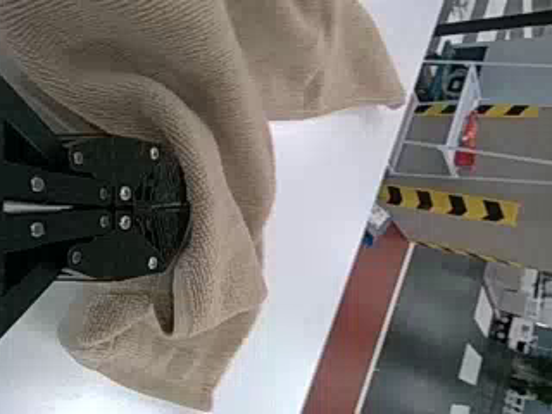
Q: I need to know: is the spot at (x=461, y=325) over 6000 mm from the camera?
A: no
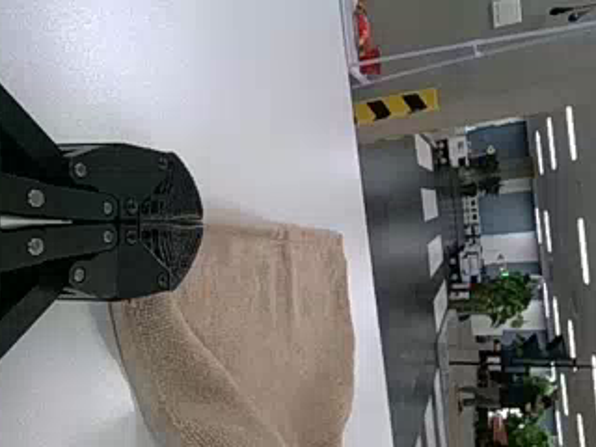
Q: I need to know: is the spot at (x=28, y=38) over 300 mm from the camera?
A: no
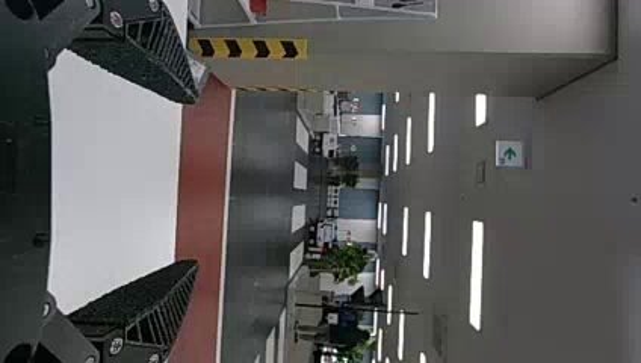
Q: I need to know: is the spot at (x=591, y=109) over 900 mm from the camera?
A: yes
